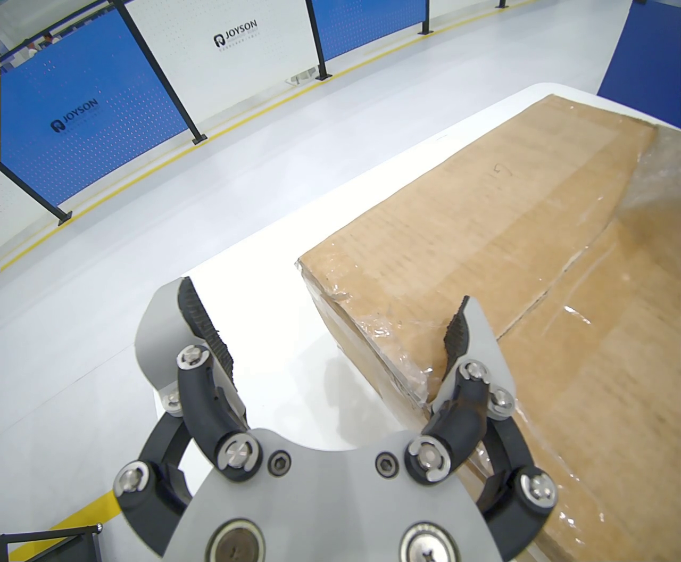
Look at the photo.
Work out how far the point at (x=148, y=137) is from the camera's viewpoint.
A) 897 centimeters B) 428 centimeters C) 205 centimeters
C
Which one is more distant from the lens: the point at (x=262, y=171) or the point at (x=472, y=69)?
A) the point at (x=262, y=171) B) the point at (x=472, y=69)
B
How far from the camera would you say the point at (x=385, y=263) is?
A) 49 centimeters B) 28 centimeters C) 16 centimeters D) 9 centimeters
C
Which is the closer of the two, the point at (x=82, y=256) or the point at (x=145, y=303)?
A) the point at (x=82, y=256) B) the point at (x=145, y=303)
B
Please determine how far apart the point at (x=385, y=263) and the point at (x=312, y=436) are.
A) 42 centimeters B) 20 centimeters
B
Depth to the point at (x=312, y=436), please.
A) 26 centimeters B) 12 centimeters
A
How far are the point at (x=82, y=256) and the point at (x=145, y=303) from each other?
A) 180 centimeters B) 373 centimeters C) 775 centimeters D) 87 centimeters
D
